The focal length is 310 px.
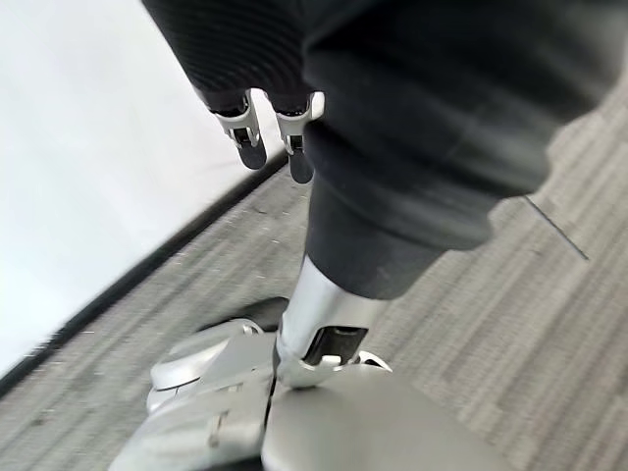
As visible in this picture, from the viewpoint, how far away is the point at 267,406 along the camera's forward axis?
107 millimetres

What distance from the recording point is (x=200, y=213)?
0.57m

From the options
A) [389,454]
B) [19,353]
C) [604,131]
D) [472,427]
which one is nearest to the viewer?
[389,454]

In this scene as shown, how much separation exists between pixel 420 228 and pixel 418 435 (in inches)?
2.95

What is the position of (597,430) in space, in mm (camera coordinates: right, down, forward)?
(586, 380, 653)

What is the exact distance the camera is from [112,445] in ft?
1.71

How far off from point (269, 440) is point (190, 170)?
0.43m

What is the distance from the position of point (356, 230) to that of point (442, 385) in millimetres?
661

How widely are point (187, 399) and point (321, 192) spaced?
11.1 centimetres

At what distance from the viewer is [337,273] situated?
0.07 meters

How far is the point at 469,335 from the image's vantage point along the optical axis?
65.1cm

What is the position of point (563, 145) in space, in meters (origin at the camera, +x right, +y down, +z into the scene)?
(0.626, -0.276, 0.802)

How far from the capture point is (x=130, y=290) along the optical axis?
1.861 feet

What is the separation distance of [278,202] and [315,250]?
1.934ft

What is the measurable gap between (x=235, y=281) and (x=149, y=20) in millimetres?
433

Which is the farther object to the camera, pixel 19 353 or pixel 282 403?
pixel 19 353

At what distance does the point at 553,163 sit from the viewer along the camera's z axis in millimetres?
785

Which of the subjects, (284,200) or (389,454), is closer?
(389,454)

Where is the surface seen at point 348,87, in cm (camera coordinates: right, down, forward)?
(0.5, -2.9, 5.4)

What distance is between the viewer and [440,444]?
99 millimetres

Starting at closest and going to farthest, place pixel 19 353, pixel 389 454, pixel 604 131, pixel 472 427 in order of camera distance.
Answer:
pixel 389 454 < pixel 19 353 < pixel 472 427 < pixel 604 131

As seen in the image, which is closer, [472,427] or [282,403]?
[282,403]

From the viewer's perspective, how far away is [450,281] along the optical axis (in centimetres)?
67.1
